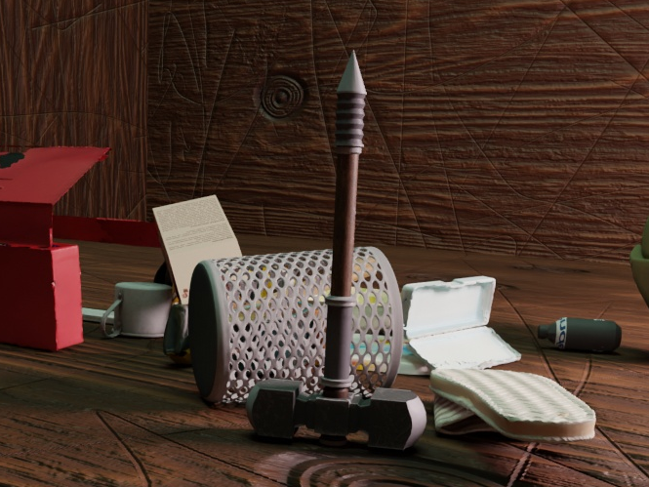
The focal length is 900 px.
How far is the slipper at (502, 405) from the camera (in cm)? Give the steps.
Edge pixels: (434, 400), (596, 415)
True size across the line of sight ≈ 14.5 cm
Apparent size = √((596 − 434)² + (415 − 400)²) = 163 px
Distance from the camera = focal length × true size / apparent size = 900 × 14.5 / 163 = 80.1 cm
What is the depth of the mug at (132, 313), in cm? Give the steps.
Edge pixels: (103, 312), (169, 312)
True size across the line of sight ≈ 9.1 cm
Apparent size = 169 − 103 = 66 px
Distance from the camera = focal length × true size / apparent size = 900 × 9.1 / 66 = 124.1 cm
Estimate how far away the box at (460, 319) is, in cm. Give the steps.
Edge pixels: (402, 355), (520, 355)
True size across the line of sight ≈ 14.9 cm
Apparent size = 520 − 402 = 118 px
Distance from the camera = focal length × true size / apparent size = 900 × 14.9 / 118 = 113.6 cm
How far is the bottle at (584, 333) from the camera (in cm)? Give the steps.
Edge pixels: (537, 332), (622, 337)
True size across the line of sight ≈ 12.0 cm
Apparent size = √((622 − 537)² + (337 − 332)²) = 85 px
Distance from the camera = focal length × true size / apparent size = 900 × 12.0 / 85 = 127.1 cm
